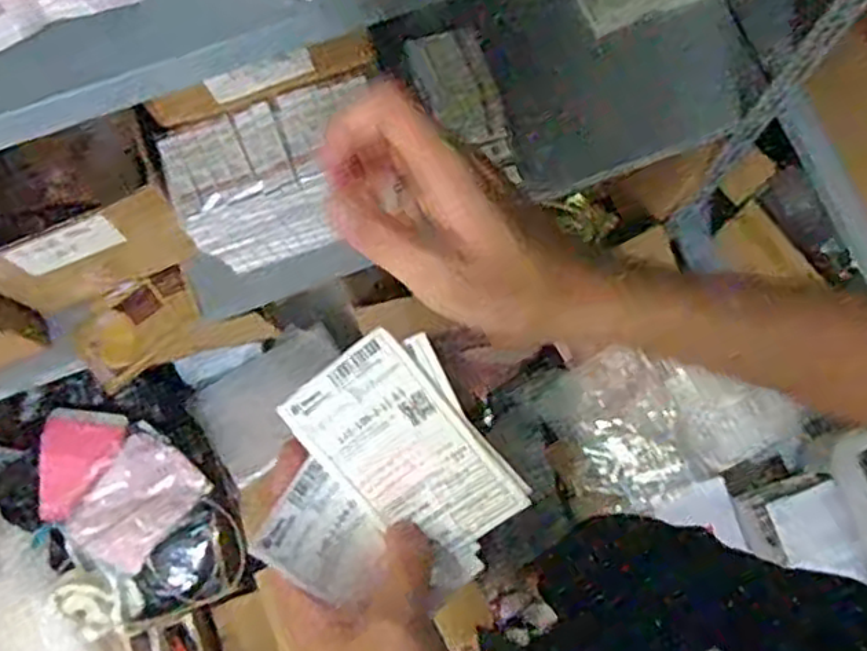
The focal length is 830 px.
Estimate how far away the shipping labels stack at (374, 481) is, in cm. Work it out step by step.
Endpoints: (253, 554), (463, 410)
True size ≈ 13.3 cm
Size in pixels = √((463 − 253)² + (554 − 410)²) = 255 px
Depth = focal length × true size ÷ size in pixels = 830 × 13.3 ÷ 255 = 43.3 cm
